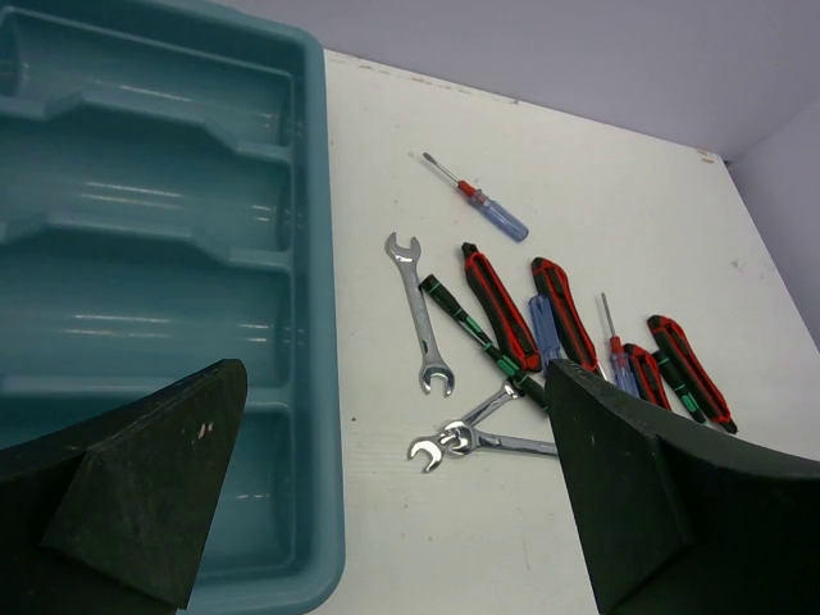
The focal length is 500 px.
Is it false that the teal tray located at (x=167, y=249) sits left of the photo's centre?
no
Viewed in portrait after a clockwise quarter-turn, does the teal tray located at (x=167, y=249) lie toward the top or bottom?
top
